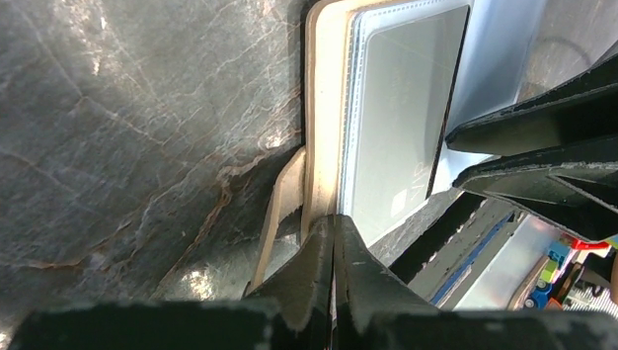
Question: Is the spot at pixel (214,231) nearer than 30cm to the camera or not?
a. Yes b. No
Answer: a

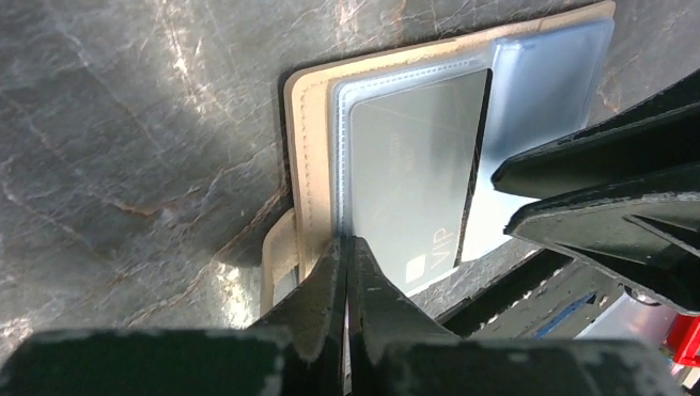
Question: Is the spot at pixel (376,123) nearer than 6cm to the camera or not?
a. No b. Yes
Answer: a

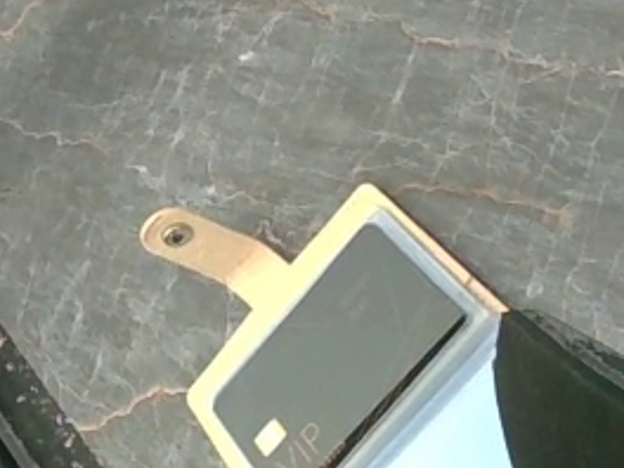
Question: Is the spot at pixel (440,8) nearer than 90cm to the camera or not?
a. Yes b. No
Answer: a

